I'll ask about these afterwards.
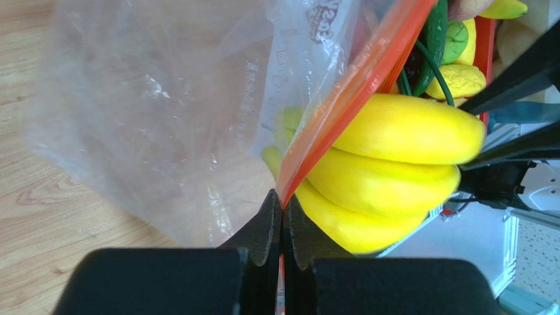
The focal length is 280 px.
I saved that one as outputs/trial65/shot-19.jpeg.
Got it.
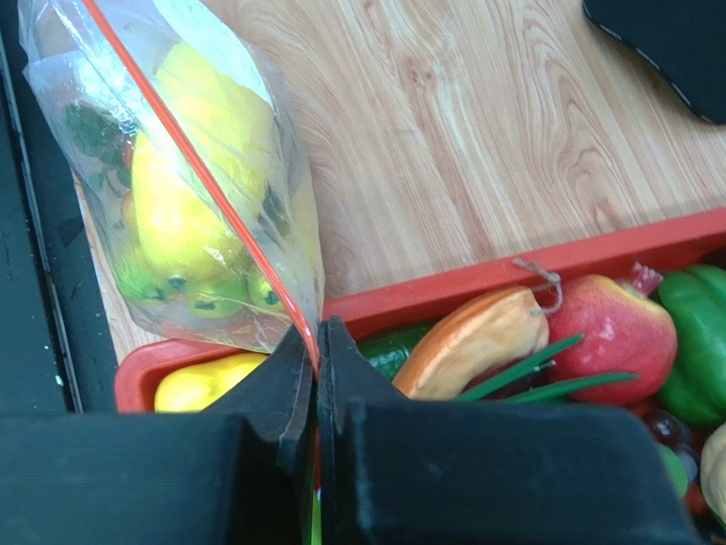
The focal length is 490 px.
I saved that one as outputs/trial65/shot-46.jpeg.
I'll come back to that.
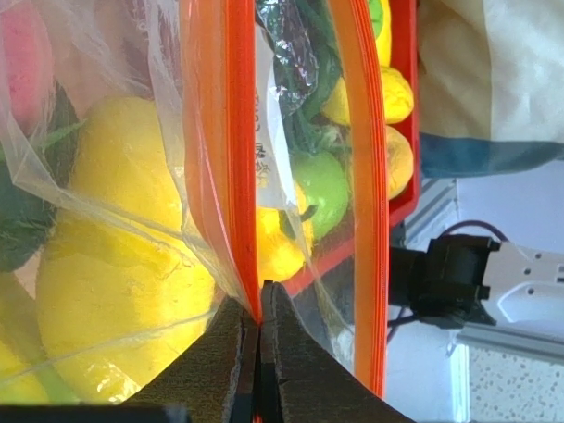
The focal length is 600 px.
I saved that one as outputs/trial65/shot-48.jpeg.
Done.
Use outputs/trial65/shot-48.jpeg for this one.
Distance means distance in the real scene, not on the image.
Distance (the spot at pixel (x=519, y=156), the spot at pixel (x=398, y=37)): 22.9 cm
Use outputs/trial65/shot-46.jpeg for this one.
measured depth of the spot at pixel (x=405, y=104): 37.3 cm
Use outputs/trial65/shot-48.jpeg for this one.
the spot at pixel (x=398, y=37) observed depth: 54.0 cm
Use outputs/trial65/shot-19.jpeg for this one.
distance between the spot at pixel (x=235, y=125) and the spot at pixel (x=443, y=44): 26.8 cm
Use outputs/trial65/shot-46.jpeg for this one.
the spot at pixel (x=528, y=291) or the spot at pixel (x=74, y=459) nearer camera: The spot at pixel (x=74, y=459)
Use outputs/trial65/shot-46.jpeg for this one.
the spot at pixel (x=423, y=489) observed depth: 3.2 cm
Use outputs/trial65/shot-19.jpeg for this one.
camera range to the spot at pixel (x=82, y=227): 28.3 cm
